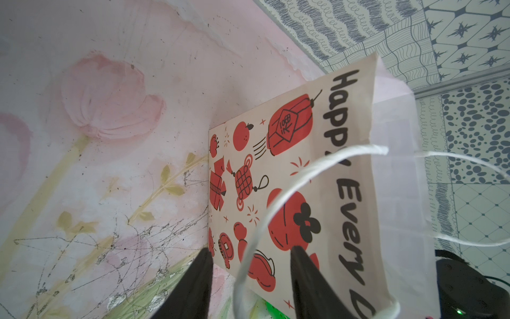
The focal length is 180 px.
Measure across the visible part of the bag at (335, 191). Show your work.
Actual span: about 27.0 cm
Endpoints: (211, 204), (425, 183)
Span in the image = sqrt((425 - 211)^2 + (204 - 183)^2) = 215 px
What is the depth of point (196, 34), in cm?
32.8
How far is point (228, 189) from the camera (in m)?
0.244
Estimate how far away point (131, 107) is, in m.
0.252
